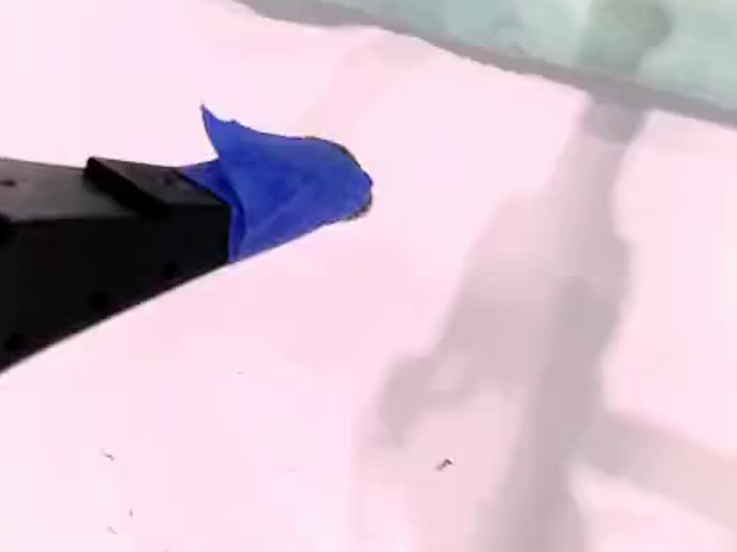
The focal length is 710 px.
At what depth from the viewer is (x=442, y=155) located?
7.10 inches

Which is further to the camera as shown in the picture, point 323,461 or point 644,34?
point 323,461

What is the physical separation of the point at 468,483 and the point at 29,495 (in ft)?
0.62

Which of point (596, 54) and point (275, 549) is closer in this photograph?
point (596, 54)

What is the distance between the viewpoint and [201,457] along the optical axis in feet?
0.78

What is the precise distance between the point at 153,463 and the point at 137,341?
0.137ft

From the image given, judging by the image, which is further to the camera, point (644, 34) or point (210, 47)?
point (210, 47)

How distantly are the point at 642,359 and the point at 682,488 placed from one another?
29 mm

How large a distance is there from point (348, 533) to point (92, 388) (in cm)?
11.0

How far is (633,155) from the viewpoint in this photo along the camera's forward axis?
0.15m

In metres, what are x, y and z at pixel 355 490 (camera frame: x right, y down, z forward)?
(-0.004, 0.061, 0.207)

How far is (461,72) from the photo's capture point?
0.575 feet

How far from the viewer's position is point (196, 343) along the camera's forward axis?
0.769ft

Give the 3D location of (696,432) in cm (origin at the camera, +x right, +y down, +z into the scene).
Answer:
(7.0, 3.3, 15.0)

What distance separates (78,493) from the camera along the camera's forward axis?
0.879 feet

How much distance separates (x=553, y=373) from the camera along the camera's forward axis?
0.554 feet

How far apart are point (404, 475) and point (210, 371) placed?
0.242 ft

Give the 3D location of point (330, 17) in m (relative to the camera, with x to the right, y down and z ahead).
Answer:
(-0.011, -0.073, 0.195)

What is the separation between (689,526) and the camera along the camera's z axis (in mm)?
154

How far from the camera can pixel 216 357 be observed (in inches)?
9.07

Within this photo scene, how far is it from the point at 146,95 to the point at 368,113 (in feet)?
0.30
